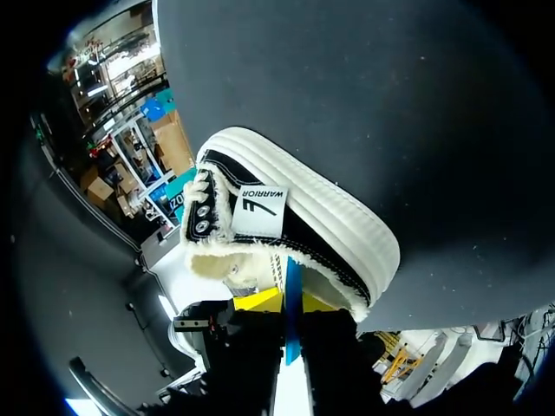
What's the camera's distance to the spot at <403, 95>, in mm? 50
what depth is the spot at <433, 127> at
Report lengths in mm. 49
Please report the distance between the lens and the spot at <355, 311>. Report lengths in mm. 103
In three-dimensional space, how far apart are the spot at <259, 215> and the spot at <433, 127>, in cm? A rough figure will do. 11
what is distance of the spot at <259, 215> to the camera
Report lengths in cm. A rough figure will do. 12
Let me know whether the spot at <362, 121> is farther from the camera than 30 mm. yes
